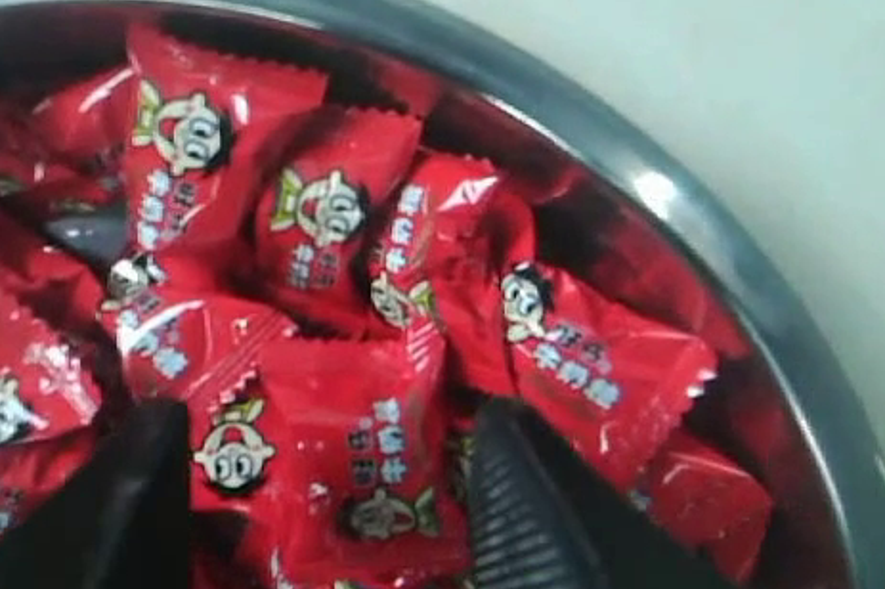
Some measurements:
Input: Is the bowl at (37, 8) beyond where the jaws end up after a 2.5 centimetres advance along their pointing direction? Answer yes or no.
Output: yes
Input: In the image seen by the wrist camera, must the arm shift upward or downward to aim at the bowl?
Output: up
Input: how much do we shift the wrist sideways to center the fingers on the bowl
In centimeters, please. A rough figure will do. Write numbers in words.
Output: four centimetres left
